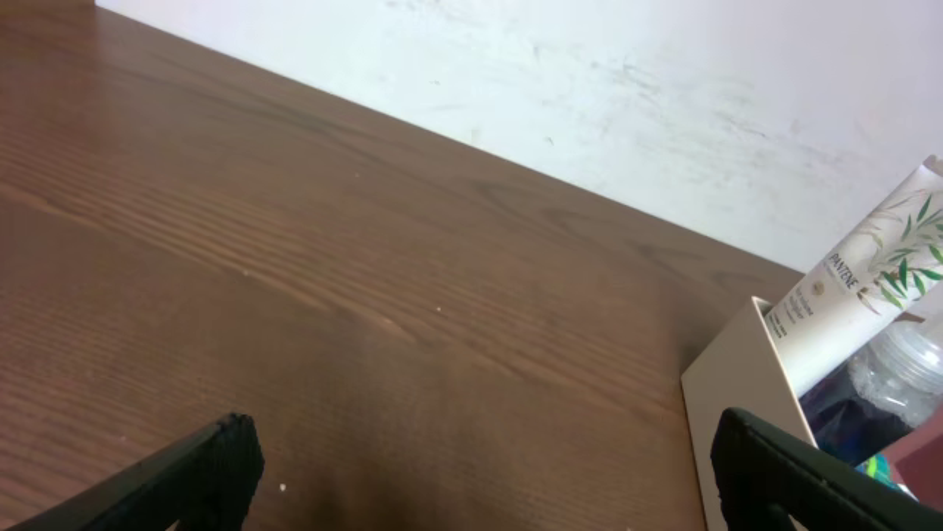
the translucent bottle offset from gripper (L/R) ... 23.0 cm right
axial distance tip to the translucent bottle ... 14.0 cm
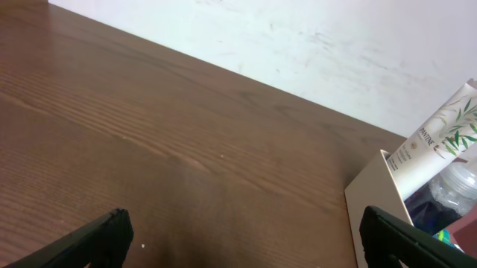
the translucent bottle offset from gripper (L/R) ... 23.0 cm right
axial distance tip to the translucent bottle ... 14.0 cm
